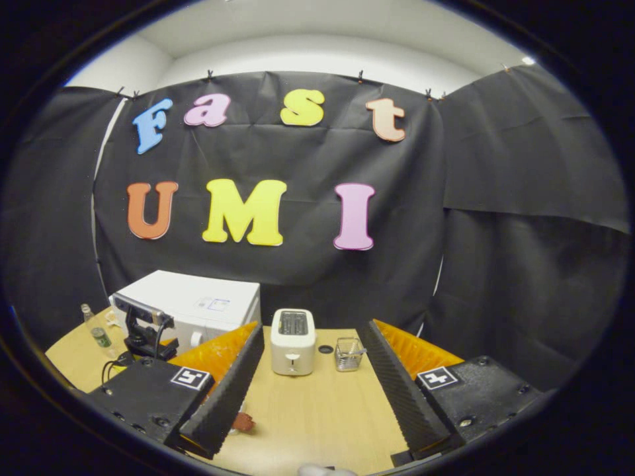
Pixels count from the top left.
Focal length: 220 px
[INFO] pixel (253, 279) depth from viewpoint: 34.3in
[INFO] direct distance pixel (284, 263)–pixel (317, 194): 13.9in
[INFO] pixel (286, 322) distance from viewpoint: 23.9in
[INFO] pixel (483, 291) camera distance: 23.6in
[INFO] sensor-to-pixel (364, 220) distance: 34.3in
